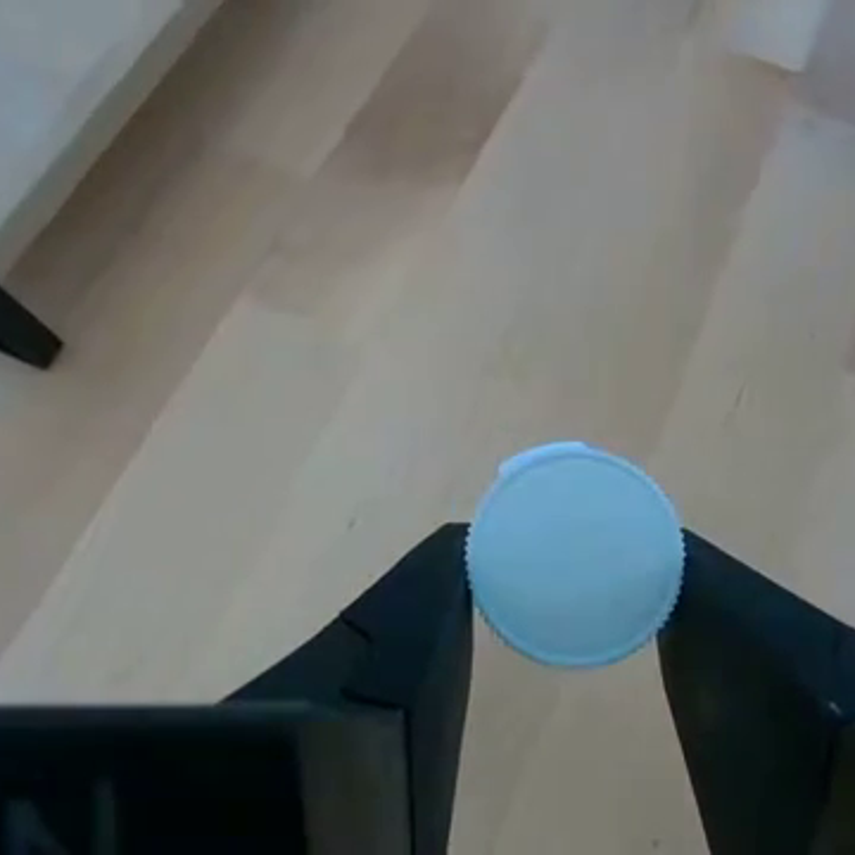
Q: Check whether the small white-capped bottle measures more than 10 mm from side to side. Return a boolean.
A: True
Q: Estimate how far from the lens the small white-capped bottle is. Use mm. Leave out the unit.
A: 91
